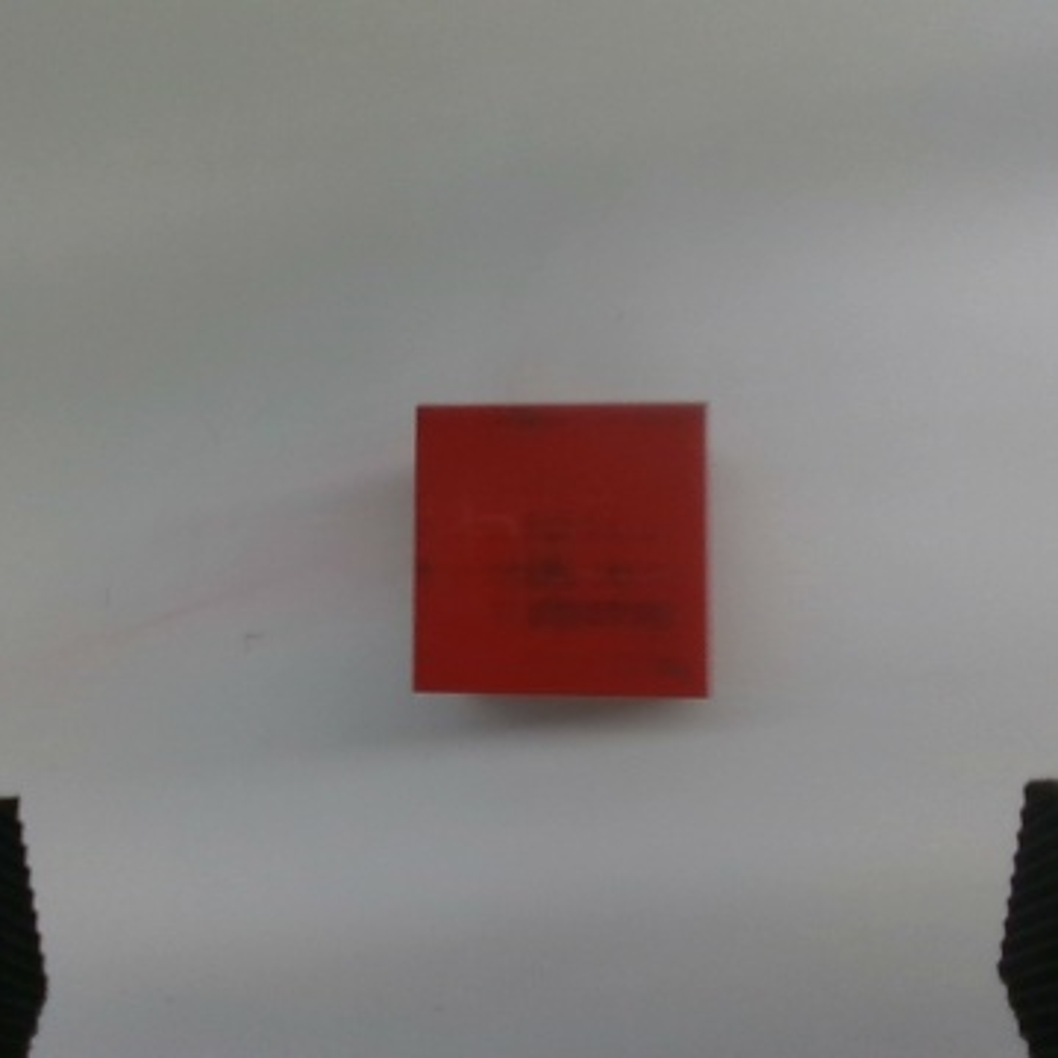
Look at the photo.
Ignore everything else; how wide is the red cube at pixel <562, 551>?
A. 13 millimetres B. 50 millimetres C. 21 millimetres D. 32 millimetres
B
